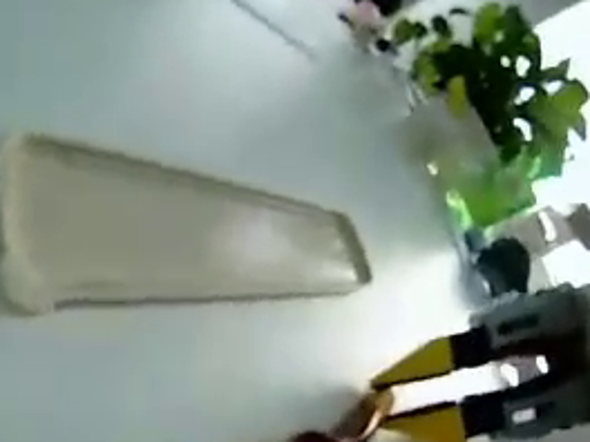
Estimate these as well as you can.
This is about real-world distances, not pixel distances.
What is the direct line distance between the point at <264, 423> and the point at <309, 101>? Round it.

29 cm

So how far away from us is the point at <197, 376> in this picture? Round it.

15 cm

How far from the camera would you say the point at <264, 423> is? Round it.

16 cm

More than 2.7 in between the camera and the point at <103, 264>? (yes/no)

Yes

